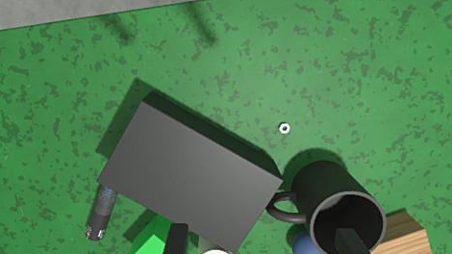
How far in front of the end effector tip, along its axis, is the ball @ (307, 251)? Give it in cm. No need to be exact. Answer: The ball @ (307, 251): 21 cm.
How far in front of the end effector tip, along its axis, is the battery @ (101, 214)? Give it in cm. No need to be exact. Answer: The battery @ (101, 214): 22 cm.
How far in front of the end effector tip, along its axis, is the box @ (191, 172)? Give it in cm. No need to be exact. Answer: The box @ (191, 172): 18 cm.
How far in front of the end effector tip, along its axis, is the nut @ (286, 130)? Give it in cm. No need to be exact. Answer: The nut @ (286, 130): 24 cm.
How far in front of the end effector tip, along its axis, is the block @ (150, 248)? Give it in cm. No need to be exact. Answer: The block @ (150, 248): 19 cm.
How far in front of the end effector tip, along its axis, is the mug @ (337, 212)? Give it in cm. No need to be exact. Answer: The mug @ (337, 212): 24 cm.
